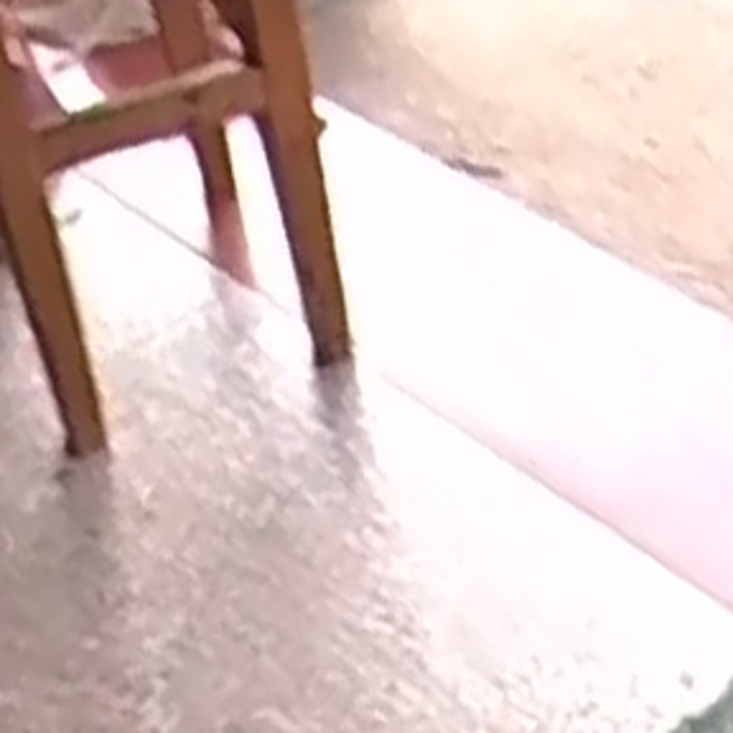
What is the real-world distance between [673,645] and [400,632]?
17.4 cm

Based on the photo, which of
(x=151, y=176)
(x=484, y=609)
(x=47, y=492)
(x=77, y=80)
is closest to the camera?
(x=484, y=609)

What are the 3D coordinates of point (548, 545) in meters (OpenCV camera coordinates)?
(0.119, 0.118, 1.204)

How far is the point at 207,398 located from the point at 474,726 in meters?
0.396

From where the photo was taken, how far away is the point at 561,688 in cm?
111.6

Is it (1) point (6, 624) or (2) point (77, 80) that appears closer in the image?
(1) point (6, 624)

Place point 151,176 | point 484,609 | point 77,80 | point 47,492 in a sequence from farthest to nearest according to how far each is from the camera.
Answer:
1. point 77,80
2. point 151,176
3. point 47,492
4. point 484,609

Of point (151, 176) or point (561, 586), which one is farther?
point (151, 176)

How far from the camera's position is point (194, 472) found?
131.3 cm

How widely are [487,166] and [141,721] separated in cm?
69.0

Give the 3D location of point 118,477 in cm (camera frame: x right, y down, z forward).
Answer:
(-17.3, 7.8, 131.4)

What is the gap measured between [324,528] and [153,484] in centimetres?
13.2

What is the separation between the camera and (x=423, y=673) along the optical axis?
3.724ft

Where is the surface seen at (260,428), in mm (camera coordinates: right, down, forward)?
(-76, 46, 1354)

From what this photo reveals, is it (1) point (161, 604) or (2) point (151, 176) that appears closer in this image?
(1) point (161, 604)

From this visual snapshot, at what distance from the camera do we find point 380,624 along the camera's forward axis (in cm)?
117.9

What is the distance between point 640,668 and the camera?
1116mm

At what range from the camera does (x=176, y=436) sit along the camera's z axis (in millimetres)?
1348

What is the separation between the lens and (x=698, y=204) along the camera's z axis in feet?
5.297

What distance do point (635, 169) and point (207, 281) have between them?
0.423m

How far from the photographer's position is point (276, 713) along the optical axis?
3.681ft

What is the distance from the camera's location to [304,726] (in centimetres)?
110.9

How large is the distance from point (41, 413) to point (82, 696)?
0.975 ft
